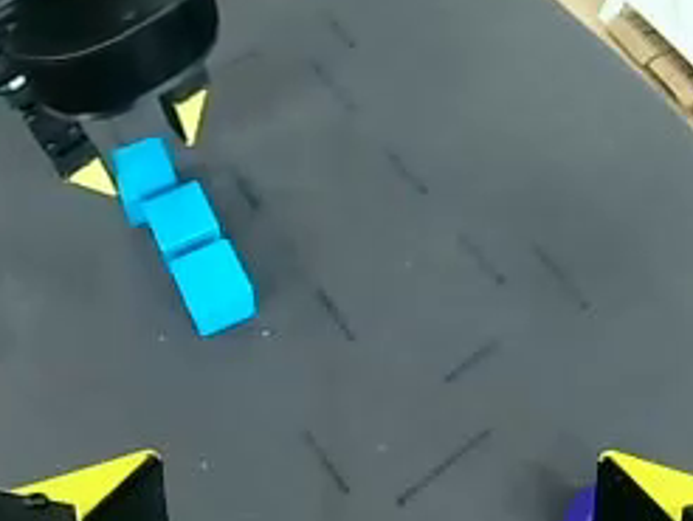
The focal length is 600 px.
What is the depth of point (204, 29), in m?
0.162
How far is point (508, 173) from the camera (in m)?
0.349
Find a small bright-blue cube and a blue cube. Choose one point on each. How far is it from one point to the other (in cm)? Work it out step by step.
Small bright-blue cube: at (209, 274), depth ≈ 26.0 cm
Blue cube: at (178, 215), depth ≈ 27.1 cm
Offset in the image plane ≈ 3.4 cm
Depth offset = 27.1 - 26.0 = 1.1 cm
Straight-line distance = √(offset in the image plane² + depth offset²) = √(3.4² + 1.1²) = 3.6 cm
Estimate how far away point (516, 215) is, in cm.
33.6
